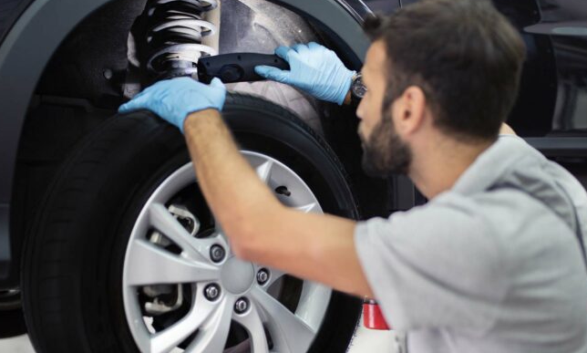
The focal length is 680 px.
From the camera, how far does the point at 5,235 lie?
1.38 m

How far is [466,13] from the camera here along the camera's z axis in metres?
1.02

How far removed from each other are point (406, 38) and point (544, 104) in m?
1.10

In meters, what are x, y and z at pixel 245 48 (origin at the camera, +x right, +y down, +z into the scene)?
(-0.14, -0.36, 1.94)

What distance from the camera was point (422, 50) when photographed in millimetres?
1017

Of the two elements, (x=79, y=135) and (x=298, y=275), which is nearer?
(x=298, y=275)

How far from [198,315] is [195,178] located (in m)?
0.30

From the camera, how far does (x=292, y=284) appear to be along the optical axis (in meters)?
1.69

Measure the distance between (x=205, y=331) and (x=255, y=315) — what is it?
0.12 meters

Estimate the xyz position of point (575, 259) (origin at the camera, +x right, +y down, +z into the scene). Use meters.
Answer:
(0.41, 0.12, 0.99)

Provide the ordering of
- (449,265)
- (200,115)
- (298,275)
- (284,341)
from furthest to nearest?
(284,341), (200,115), (298,275), (449,265)

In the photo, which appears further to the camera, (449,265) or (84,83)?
(84,83)

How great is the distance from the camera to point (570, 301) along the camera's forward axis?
0.97 metres

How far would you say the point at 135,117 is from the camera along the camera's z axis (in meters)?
1.45

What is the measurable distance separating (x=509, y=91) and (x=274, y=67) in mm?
843

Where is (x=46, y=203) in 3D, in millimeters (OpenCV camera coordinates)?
(-497, 55, 1374)

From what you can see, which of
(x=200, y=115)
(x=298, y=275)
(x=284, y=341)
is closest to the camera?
(x=298, y=275)

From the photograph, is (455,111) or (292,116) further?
(292,116)

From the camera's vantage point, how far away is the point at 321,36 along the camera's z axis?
186 centimetres

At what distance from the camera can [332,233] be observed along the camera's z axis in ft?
3.29

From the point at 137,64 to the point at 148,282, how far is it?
0.66m

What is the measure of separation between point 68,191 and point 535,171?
0.89 m

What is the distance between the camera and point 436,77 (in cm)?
102
